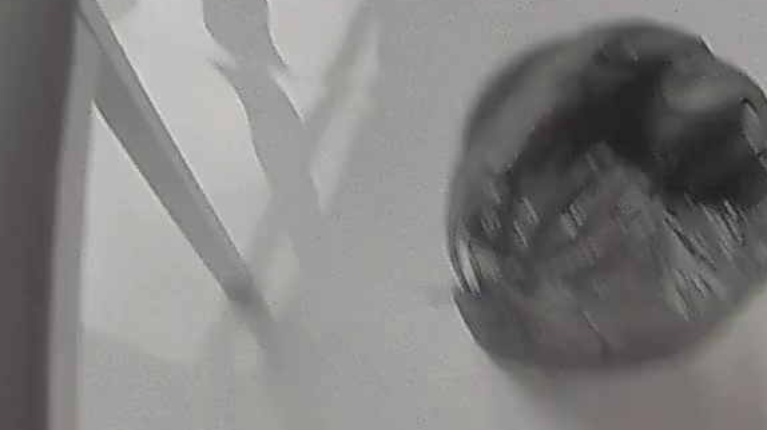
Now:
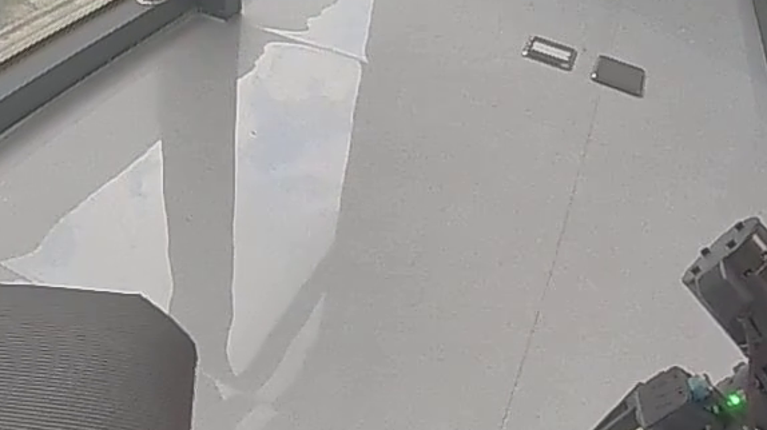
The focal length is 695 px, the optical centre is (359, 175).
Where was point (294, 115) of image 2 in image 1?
out of view
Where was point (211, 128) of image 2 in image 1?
out of view
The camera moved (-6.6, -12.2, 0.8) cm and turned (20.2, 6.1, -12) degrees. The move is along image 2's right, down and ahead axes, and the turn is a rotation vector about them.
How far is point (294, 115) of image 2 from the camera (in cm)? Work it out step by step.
Match in image 1: out of view, so can't triangulate
Estimated depth ≈ 123.9 cm
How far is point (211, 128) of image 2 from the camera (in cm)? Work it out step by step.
Match in image 1: out of view, so can't triangulate
Estimated depth ≈ 117.7 cm
